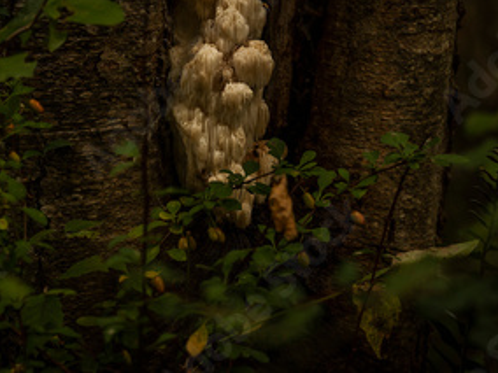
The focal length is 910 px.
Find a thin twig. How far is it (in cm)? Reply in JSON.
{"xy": [381, 246], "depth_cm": 67.7}
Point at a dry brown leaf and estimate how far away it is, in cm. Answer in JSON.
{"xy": [277, 193], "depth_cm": 73.1}
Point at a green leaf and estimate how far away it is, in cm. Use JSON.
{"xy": [437, 253], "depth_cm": 69.2}
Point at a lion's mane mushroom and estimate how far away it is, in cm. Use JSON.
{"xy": [216, 56], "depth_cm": 71.3}
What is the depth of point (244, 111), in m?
0.73
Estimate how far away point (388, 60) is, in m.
0.76
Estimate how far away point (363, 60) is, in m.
0.76
